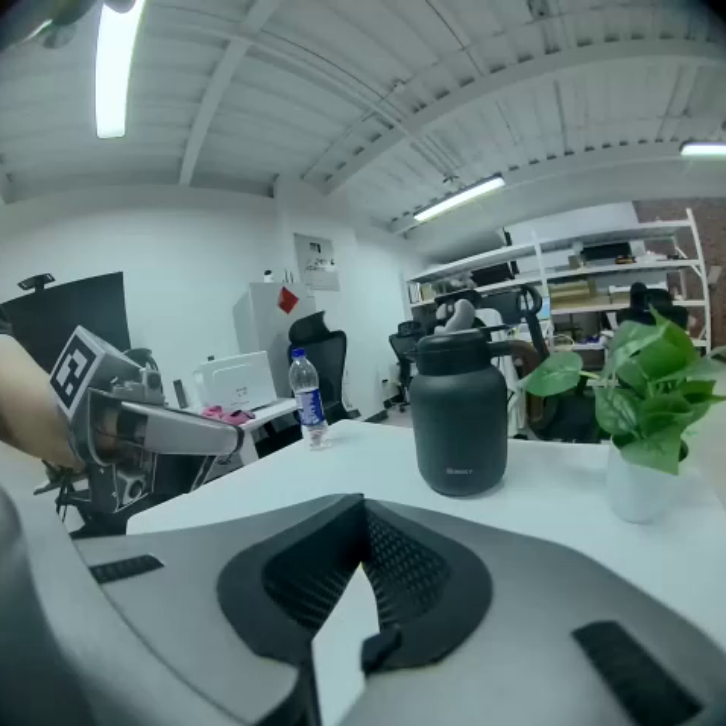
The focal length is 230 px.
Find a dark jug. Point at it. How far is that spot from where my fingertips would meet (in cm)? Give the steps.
Where the fingertips would meet: at (354, 489), depth ≈ 10.7 cm
Dark jug: at (459, 416), depth ≈ 25.9 cm
Ahead = object depth − fingertip depth = 25.9 − 10.7 = 15.2 cm
Right of the fingertips ≈ 11.5 cm
Down from the fingertips ≈ -1.1 cm
Total distance = √(ahead² + right² + down²) = √(15.2² + 11.5² + (-1.1)²) = 19.1 cm
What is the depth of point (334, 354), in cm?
133.2
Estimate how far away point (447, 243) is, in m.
3.294
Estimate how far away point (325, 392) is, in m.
1.353
